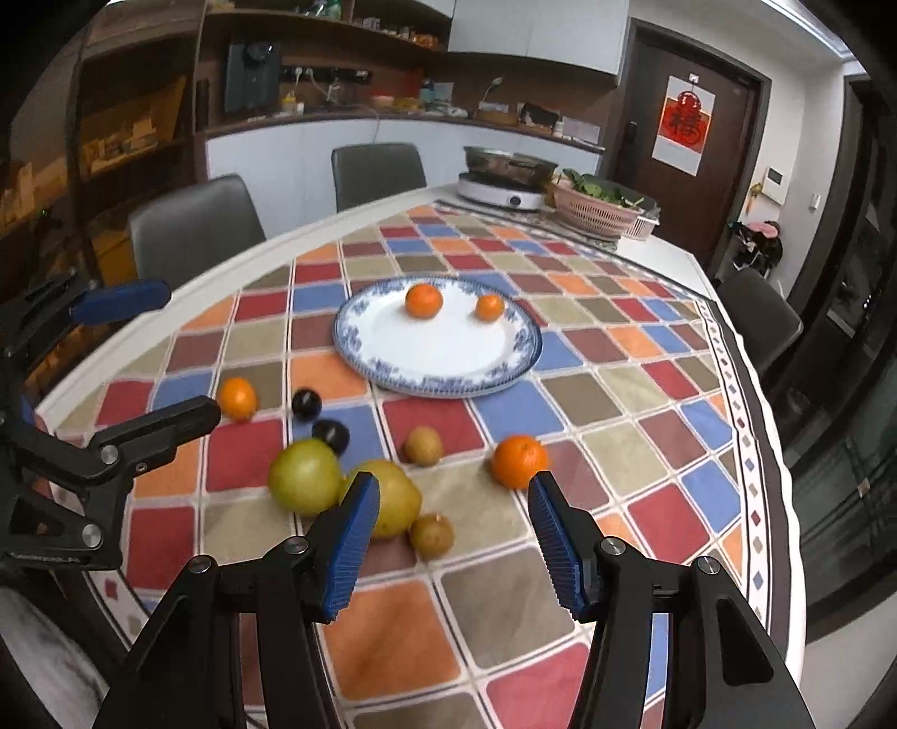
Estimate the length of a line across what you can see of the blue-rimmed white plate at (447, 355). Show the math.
Actual size ≈ 21.2 cm
Edge pixels: (333, 331), (541, 342)
Apparent size = sqrt((541 - 333)^2 + (342 - 331)^2) = 208 px
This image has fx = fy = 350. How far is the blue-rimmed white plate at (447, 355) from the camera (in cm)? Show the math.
Distance from the camera = focal length * actual size / apparent size = 350 * 21.2 / 208 = 35.7 cm
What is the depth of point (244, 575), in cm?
6.5
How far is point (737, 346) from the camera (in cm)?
47.7
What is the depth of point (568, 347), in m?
0.377
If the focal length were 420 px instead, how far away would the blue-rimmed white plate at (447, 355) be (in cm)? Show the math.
Distance from the camera = focal length * actual size / apparent size = 420 * 21.2 / 208 = 42.8 cm
